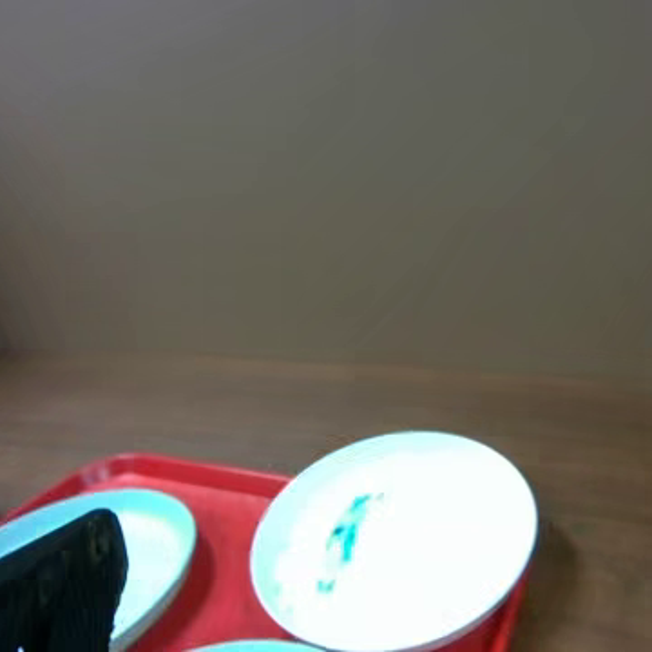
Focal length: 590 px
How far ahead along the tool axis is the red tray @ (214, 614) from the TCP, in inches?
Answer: 7 in
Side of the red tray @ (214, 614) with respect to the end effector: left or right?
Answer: Left
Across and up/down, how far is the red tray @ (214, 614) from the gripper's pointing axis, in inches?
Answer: 5 in to the left, 10 in down
